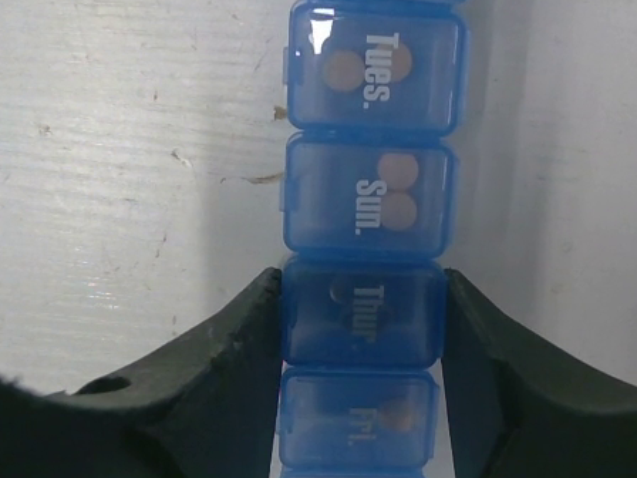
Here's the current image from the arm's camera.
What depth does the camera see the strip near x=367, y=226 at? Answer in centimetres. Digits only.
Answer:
12.6
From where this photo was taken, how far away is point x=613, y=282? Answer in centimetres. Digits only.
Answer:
15.0
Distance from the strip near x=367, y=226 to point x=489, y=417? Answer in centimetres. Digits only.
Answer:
5.5
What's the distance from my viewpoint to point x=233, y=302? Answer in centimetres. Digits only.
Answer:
12.1
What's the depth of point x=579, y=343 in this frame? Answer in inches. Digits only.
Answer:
6.1
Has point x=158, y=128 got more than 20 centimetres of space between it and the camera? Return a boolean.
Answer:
false
